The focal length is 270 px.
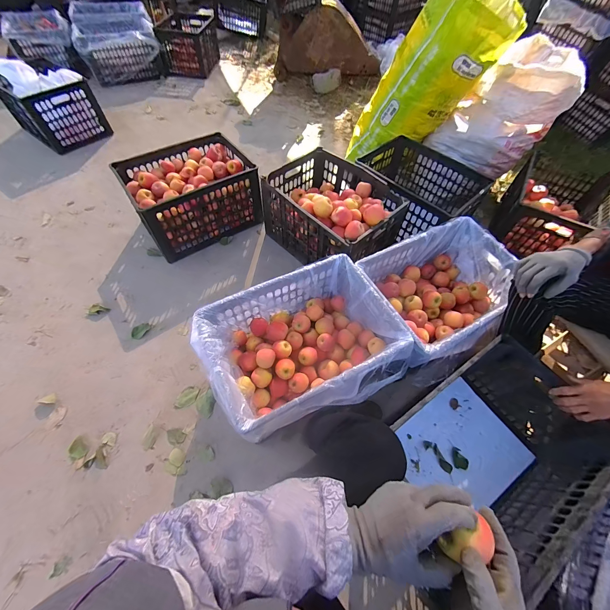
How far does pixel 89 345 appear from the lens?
37.50 inches

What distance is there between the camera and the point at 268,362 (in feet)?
2.58

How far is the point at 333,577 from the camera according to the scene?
28.5 cm

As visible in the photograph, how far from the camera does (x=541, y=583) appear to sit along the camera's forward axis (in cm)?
47.3

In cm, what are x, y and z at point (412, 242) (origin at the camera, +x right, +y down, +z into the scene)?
(36.3, -21.2, 90.6)

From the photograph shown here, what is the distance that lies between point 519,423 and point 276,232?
112.4cm

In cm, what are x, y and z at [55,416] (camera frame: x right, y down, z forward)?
(-76.6, 34.2, 82.4)

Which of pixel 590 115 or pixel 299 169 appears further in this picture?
pixel 590 115

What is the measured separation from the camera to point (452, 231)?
3.198 ft

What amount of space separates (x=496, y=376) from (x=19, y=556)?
1364 millimetres

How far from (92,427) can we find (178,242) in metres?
0.72

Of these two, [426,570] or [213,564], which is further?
[426,570]

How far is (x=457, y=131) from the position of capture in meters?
1.24

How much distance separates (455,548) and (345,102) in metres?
2.51

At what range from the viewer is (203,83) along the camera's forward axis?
219.9cm

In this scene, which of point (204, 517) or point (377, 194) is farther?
point (377, 194)

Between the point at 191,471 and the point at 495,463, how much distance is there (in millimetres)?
886

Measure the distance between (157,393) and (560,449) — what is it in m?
1.20

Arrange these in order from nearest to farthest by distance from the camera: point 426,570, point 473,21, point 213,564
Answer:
point 213,564 < point 426,570 < point 473,21

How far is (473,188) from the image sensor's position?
3.877ft

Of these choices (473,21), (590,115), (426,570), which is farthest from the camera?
(590,115)

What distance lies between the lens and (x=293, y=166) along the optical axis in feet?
3.77

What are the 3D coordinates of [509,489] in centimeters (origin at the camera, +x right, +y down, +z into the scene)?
(57.6, 52.2, 75.9)
